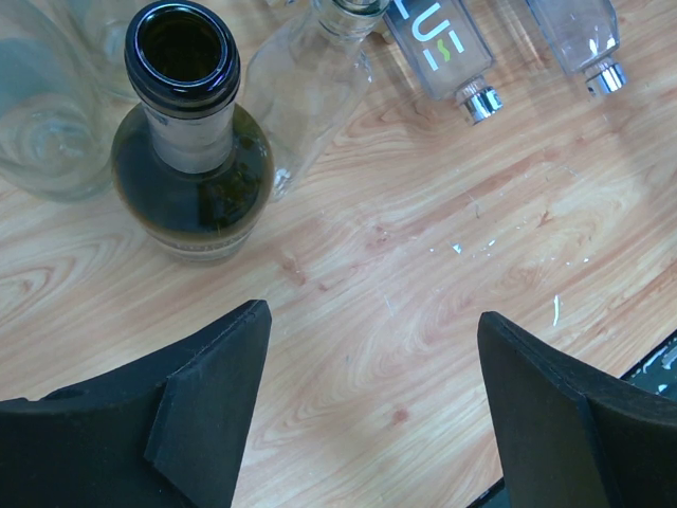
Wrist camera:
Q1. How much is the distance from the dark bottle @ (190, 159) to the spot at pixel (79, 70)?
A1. 14.7 centimeters.

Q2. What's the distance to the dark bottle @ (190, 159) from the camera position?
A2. 16.7 centimeters.

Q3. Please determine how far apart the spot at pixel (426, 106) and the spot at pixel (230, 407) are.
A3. 41.5 centimeters.

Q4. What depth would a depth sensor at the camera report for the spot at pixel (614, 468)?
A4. 6.2 centimeters.

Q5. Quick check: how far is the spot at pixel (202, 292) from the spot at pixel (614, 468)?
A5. 36.4 centimeters.

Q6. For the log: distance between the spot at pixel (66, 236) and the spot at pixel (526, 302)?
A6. 42.9 centimeters.

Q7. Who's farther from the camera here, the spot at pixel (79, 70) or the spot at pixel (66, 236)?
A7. The spot at pixel (66, 236).

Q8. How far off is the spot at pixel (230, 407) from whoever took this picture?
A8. 11.4 centimeters.

